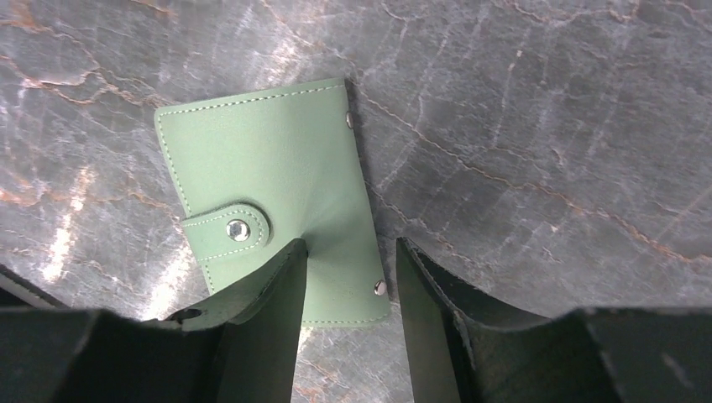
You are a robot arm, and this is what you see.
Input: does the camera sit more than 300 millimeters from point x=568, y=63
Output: No.
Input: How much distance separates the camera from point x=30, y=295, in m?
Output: About 0.208 meters.
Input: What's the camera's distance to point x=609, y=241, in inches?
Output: About 5.7 inches.
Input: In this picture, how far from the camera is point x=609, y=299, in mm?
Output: About 152 millimeters.
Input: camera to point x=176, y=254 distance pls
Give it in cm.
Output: About 18.0 centimeters.
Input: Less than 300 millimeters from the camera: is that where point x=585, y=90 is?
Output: Yes.
